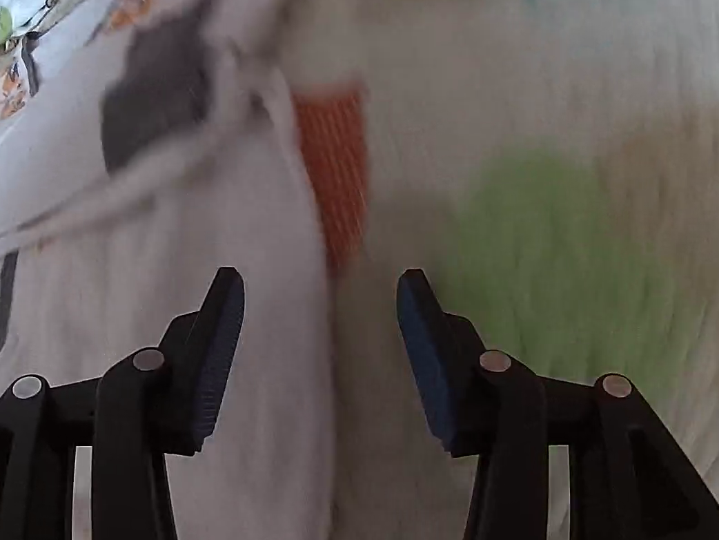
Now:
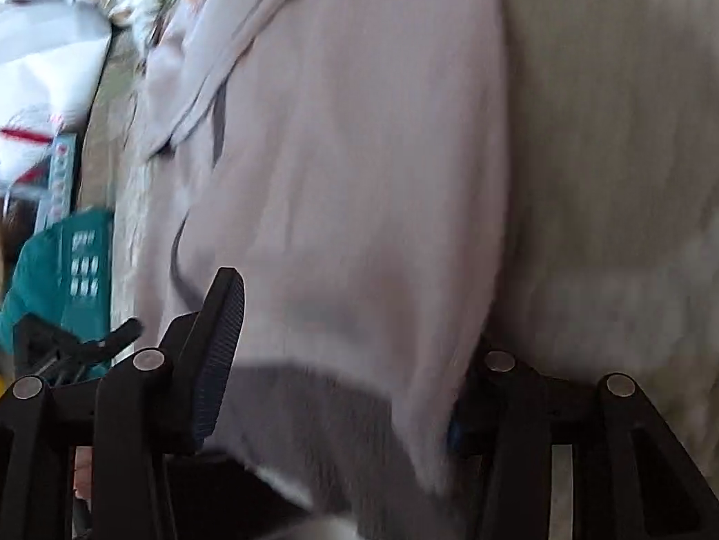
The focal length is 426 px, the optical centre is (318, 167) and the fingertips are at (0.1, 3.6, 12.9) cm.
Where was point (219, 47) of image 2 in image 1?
[16, 218]
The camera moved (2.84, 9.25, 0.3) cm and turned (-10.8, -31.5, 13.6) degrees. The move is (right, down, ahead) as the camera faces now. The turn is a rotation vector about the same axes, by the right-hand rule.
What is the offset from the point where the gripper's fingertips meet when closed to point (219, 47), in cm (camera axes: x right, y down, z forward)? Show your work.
In image 1: (16, 218)
Lens distortion: too large to triangulate
Estimated depth: about 30.0 cm
Right of the camera: about -7.4 cm
Down from the camera: about -8.9 cm
From the fingertips = (right, down, depth) - fingertips = (-7.4, -8.9, 30.0) - (0.1, 3.6, 12.9) = (-7.5, -12.5, 17.1) cm
Would the fingertips close on that exact spot? no
